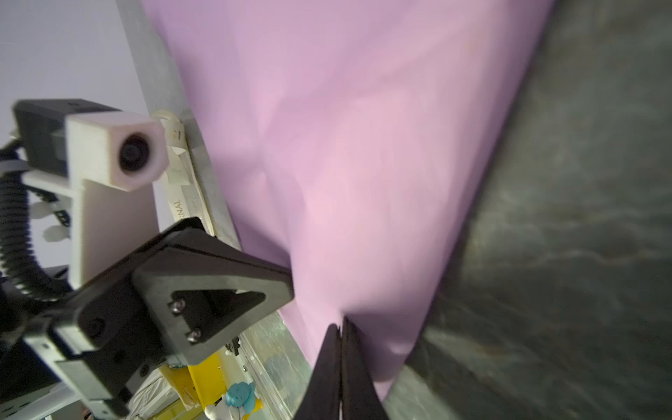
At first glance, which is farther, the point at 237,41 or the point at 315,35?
the point at 237,41

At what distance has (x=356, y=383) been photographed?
63mm

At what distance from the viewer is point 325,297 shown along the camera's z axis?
0.107 metres

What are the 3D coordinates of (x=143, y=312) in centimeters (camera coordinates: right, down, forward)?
(-10.8, 5.7, 12.9)

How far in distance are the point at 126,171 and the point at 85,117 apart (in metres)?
0.025

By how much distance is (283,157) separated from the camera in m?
0.081

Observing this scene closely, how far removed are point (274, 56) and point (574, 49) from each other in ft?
0.211

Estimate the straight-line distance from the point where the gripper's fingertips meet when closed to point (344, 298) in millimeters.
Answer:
14

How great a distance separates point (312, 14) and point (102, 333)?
0.490 ft

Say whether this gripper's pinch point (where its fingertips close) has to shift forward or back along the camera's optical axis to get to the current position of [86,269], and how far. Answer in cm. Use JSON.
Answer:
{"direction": "forward", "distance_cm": 2.3}

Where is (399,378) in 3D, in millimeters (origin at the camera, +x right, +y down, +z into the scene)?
(24, 66, 94)

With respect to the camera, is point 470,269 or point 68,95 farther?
point 68,95

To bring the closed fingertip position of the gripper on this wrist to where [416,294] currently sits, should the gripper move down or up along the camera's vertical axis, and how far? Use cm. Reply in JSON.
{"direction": "up", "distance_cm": 2.3}

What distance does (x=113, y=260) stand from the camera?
13.0 cm

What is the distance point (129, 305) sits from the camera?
0.119m

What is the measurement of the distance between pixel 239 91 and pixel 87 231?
10.3 centimetres

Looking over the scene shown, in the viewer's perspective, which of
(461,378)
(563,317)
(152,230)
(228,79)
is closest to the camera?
(563,317)

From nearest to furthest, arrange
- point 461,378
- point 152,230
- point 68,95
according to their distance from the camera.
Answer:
point 461,378, point 152,230, point 68,95

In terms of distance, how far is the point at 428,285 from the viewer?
70mm

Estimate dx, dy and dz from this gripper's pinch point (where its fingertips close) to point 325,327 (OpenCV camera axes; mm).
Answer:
(-6, 6, 20)

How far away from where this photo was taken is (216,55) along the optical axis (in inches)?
3.65

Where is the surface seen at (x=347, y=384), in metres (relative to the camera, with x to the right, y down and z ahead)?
(0.002, 0.046, 0.063)

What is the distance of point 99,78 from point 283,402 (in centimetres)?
66.4

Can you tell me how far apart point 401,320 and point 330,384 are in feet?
0.101

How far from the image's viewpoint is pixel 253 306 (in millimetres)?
138

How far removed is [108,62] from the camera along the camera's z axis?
0.490m

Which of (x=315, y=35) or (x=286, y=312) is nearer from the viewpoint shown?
(x=315, y=35)
